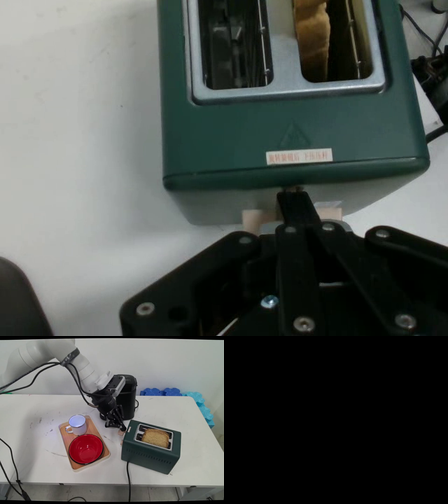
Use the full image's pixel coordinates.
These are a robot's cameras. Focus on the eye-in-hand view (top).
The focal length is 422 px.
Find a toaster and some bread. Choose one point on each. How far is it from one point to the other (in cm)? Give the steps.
Toaster: pixel (280, 127), depth: about 19.7 cm
Bread: pixel (311, 34), depth: about 20.5 cm
Offset across the image: about 4.8 cm
Depth offset = 20.5 - 19.7 = 0.8 cm
Distance = sqrt(offset across the image^2 + depth offset^2) = sqrt(4.8^2 + 0.8^2) = 4.9 cm
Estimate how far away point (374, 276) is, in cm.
11.1
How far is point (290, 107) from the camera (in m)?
0.20
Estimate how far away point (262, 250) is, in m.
0.14
